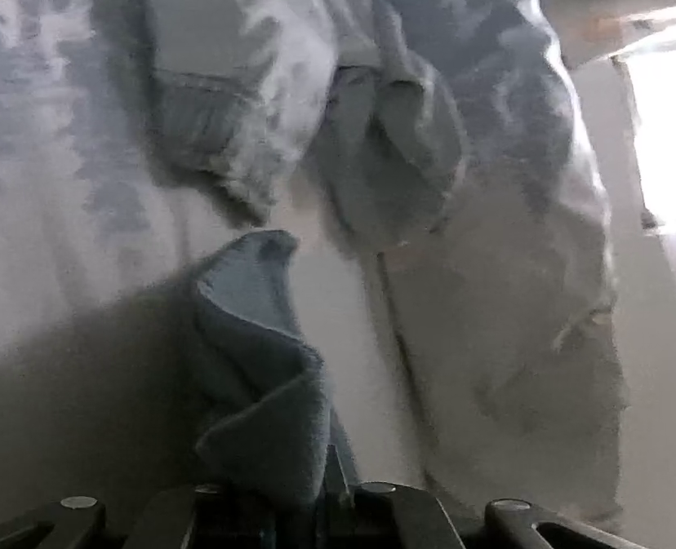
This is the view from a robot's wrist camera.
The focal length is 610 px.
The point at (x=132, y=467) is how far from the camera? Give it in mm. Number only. 219
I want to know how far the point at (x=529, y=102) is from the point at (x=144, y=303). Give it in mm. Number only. 574
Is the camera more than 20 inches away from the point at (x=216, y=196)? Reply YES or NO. NO
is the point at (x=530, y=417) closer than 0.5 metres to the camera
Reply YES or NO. NO
